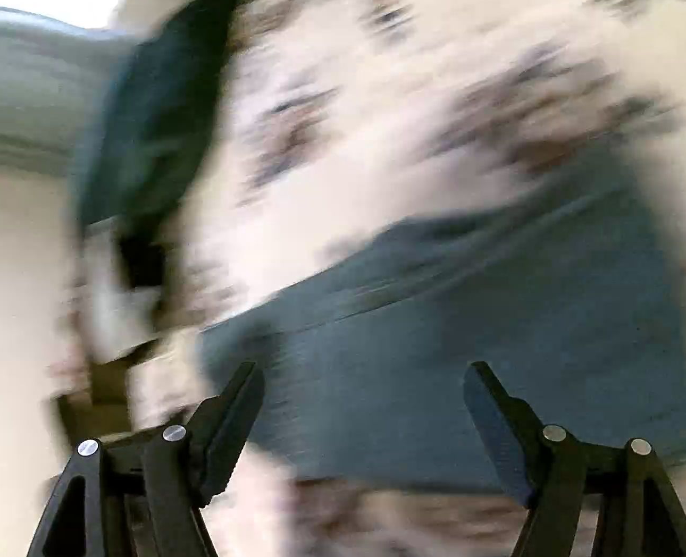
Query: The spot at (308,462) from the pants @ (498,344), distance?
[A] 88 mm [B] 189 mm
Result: [B] 189 mm
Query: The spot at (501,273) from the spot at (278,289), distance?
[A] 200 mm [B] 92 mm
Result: [A] 200 mm
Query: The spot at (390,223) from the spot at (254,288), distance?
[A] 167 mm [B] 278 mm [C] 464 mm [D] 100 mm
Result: [A] 167 mm
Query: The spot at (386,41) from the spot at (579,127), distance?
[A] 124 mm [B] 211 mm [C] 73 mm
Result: [B] 211 mm
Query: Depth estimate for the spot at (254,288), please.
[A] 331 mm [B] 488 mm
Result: [A] 331 mm
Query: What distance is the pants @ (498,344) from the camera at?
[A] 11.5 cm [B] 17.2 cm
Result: [B] 17.2 cm
